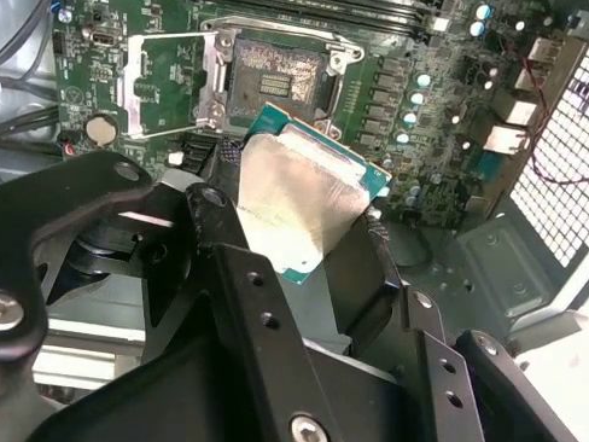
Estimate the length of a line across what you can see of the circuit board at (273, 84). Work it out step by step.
True size: about 27.9 cm
Edges: (58, 84), (485, 84)
Size in pixels = 485 - 58 = 427 px
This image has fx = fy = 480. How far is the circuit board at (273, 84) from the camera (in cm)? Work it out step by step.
Depth = focal length * true size / size in pixels = 480 * 27.9 / 427 = 31.4 cm
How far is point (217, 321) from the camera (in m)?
0.081
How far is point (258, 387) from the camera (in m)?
0.065
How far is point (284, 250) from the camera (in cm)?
15.8
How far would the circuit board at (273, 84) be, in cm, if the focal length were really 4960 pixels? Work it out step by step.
Depth = focal length * true size / size in pixels = 4960 * 27.9 / 427 = 324.1 cm
